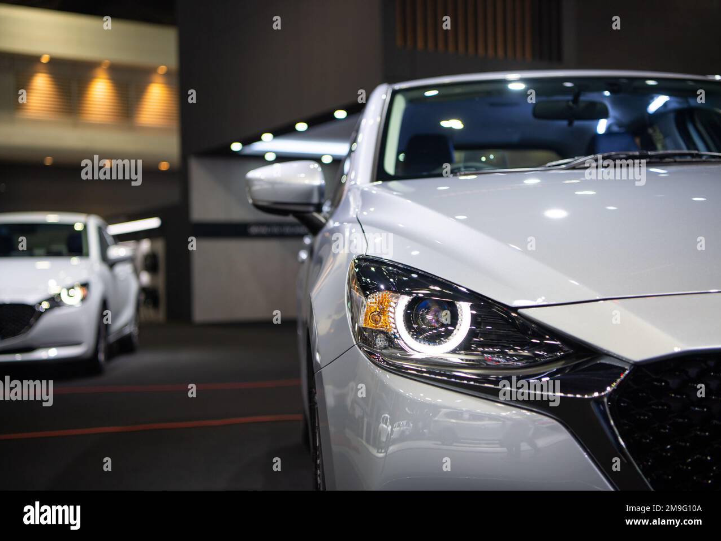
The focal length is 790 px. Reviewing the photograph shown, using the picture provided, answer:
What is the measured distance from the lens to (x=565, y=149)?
10.8 ft

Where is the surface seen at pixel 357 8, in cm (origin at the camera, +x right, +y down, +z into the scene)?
(-5, -350, 1054)

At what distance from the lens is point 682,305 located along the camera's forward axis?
1.48 m

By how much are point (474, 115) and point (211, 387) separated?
433 cm

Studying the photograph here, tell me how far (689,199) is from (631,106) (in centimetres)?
140

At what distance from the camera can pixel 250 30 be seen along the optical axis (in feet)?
45.3

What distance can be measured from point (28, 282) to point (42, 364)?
5.83 feet

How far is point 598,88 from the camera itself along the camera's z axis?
315 centimetres

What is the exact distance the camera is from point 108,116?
24129 millimetres

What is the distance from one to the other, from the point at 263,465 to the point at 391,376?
8.07 feet

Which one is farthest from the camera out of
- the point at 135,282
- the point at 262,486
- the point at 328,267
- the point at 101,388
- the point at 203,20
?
the point at 203,20

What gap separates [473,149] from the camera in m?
3.10

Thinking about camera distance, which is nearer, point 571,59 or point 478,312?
point 478,312

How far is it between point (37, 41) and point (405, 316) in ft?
76.9

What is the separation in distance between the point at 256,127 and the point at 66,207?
43.5 ft

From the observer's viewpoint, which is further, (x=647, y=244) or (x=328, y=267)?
(x=328, y=267)

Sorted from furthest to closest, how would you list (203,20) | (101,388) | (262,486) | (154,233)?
(154,233) → (203,20) → (101,388) → (262,486)

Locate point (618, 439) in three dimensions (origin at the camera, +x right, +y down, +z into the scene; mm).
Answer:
(461, 302, 1407)

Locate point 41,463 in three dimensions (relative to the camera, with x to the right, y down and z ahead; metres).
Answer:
(-1.61, 0.97, 3.98)

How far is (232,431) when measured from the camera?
472 cm

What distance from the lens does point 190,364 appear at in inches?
346

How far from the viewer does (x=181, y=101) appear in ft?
54.3
